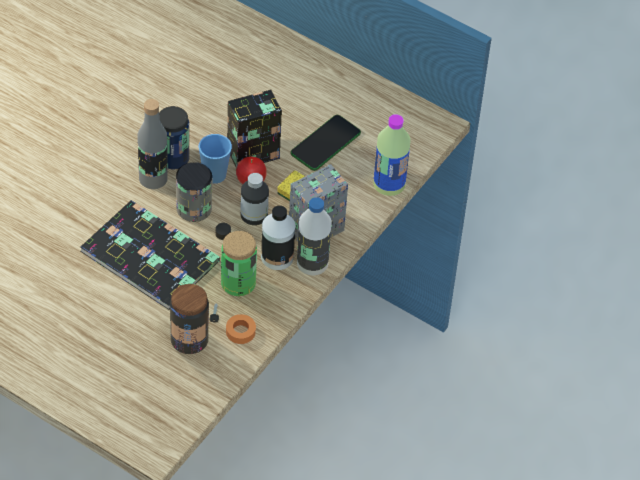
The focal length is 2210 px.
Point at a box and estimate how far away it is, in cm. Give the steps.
Location: (254, 127)
Endpoints: (227, 132), (280, 124)
Apparent size = √((280 - 227)² + (132 - 124)²) = 54 px
Physical size ≈ 11.3 cm
Distance from the camera = focal length · physical size / apparent size = 2210 · 11.3 / 54 = 462.5 cm
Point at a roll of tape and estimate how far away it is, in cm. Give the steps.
Location: (242, 322)
Endpoints: (226, 329), (255, 329)
Apparent size = 255 - 226 = 29 px
Physical size ≈ 5.7 cm
Distance from the camera = focal length · physical size / apparent size = 2210 · 5.7 / 29 = 434.4 cm
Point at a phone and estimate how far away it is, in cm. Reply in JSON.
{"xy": [325, 142], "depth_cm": 468.8}
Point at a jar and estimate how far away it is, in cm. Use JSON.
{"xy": [176, 135], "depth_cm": 454.3}
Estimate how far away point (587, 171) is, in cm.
568.1
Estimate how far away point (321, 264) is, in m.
4.46
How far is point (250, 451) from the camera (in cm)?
510.8
